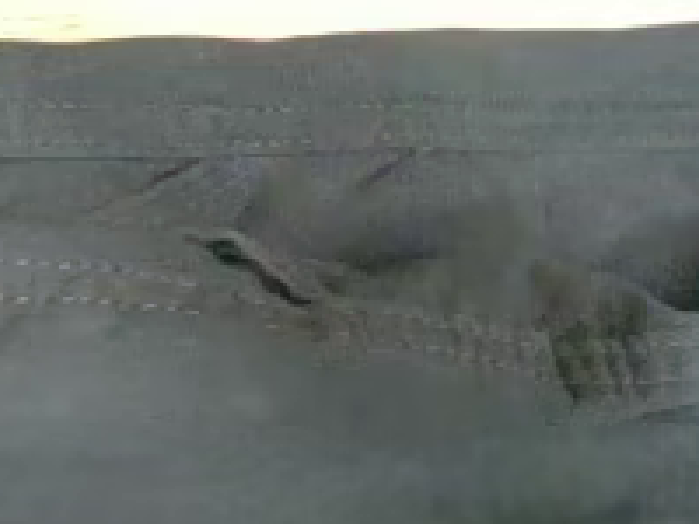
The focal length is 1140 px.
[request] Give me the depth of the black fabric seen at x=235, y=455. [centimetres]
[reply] 21.6 centimetres.
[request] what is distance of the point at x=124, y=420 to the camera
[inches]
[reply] 8.0 inches.
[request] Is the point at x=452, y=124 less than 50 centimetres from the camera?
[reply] Yes.
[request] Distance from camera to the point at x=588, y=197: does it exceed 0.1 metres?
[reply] Yes.
